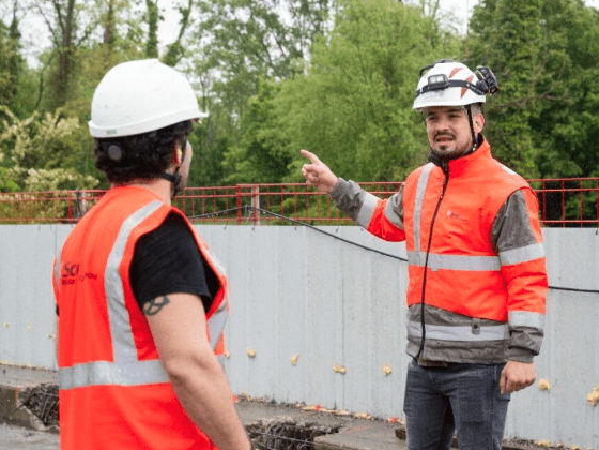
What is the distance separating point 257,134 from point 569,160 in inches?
734

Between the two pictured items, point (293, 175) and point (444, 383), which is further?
point (293, 175)

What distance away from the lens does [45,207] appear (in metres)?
11.0

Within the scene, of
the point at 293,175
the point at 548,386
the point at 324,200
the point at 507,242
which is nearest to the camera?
the point at 507,242

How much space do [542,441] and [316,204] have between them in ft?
9.14

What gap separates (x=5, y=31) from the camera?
4438cm

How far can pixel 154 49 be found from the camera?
40.8 metres

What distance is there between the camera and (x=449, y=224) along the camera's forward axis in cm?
396

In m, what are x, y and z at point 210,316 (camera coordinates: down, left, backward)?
(0.22, 0.21, -2.26)

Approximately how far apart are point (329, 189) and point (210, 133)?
2369 inches

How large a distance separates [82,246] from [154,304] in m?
0.29

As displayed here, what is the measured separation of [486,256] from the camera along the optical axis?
3892mm

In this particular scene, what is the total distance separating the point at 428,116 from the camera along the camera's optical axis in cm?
418

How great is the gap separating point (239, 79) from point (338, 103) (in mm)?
12423

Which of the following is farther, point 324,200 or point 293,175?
point 293,175

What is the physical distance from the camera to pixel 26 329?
35.2ft

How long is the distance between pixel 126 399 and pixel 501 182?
216 centimetres

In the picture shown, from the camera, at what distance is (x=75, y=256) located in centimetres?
231

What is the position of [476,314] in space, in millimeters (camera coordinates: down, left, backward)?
(362, -718, -3879)

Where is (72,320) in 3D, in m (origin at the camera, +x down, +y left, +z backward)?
(0.23, 0.55, -2.33)

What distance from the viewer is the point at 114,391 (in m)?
2.23

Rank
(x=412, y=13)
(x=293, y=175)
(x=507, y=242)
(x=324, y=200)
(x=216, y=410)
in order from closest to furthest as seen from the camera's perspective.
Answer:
(x=216, y=410) < (x=507, y=242) < (x=324, y=200) < (x=412, y=13) < (x=293, y=175)
